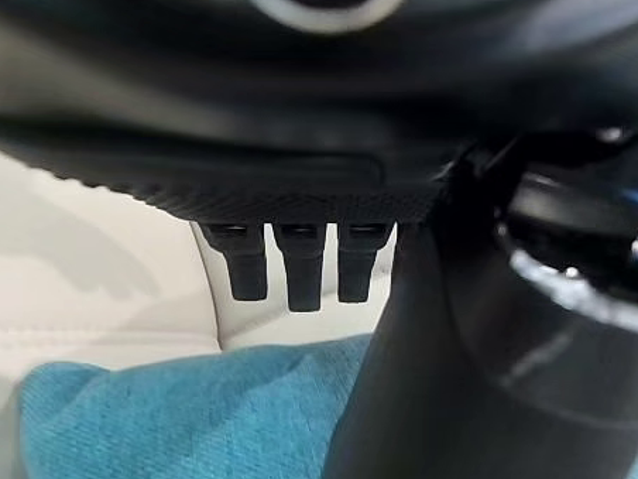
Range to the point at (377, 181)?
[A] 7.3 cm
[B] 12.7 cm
A
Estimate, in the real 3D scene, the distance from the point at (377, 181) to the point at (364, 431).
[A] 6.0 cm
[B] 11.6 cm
A
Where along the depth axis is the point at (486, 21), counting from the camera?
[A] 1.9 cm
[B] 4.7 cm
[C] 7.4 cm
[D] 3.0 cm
B
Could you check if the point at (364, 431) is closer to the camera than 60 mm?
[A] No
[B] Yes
A
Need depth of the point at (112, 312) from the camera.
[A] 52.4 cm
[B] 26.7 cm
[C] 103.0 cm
B
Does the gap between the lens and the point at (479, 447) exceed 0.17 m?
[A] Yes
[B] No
B
